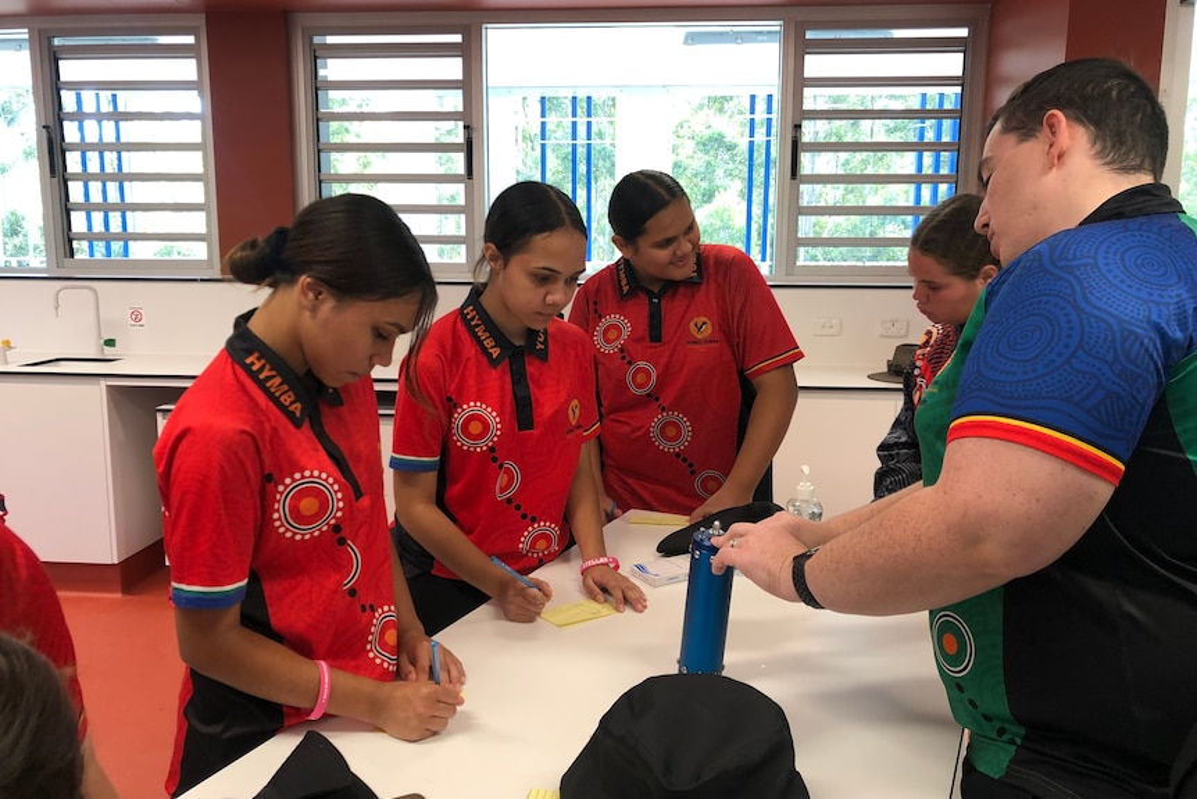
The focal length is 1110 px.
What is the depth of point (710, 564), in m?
1.43
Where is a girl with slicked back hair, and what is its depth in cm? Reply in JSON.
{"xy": [683, 361], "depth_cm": 224.0}
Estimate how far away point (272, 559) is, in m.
1.40
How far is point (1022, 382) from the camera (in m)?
1.06
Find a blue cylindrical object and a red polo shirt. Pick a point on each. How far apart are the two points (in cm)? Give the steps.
Blue cylindrical object: pixel (704, 610), depth ≈ 144.3 cm
Red polo shirt: pixel (499, 431), depth ≈ 180.6 cm
Offset in the image plane ≈ 37.2 cm
Depth offset = 180.6 - 144.3 = 36.3 cm
Distance = sqrt(offset in the image plane^2 + depth offset^2) = sqrt(37.2^2 + 36.3^2) = 52.0 cm
